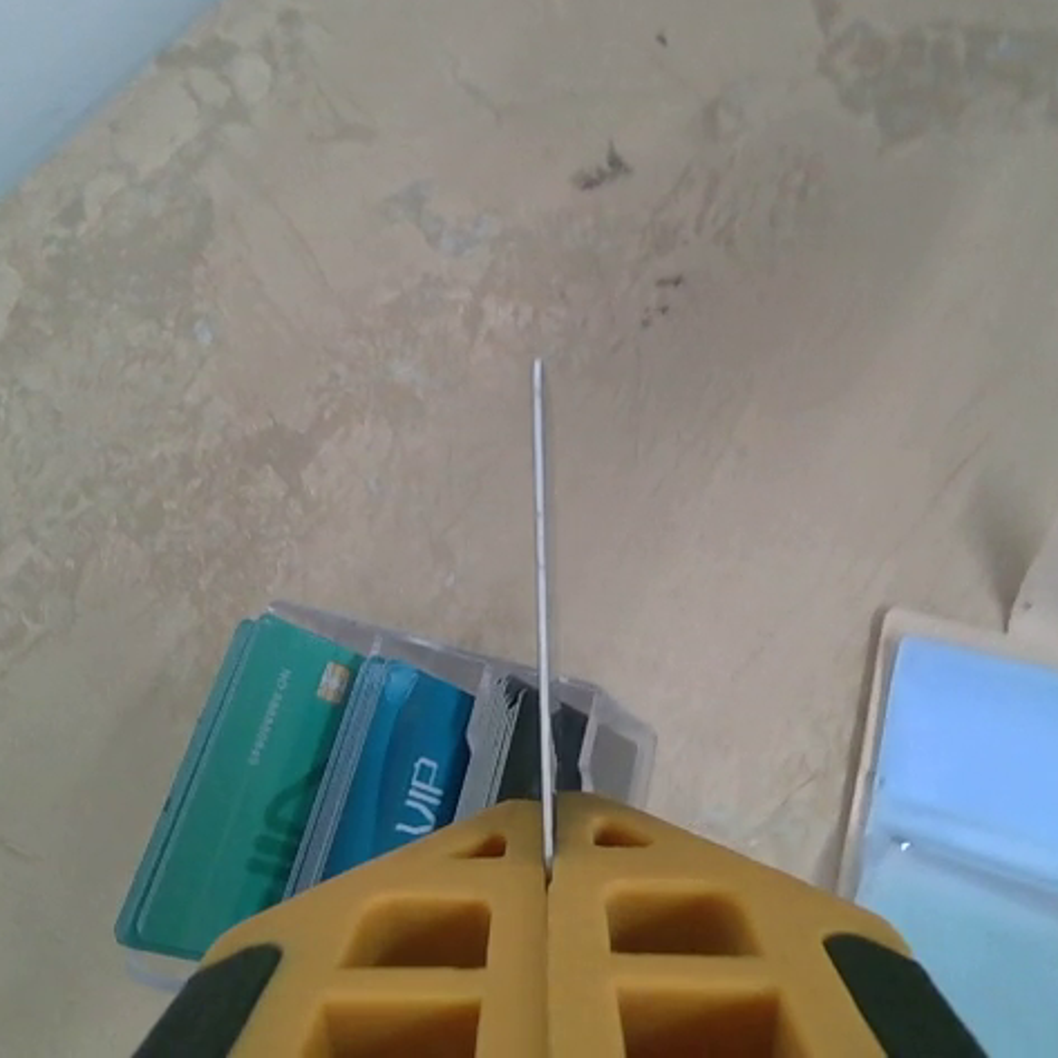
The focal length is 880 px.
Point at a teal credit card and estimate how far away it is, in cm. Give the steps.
Location: (220, 855)
Endpoints: (180, 955), (311, 634)
Size in the image = sqrt((311 - 180)**2 + (955 - 634)**2) = 347 px
Real size ~ 8.7 cm
Distance from the camera = focal length * real size / size in the image = 880 * 8.7 / 347 = 22.1 cm
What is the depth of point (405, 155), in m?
0.43
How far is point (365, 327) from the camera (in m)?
0.38
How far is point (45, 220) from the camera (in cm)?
43.0
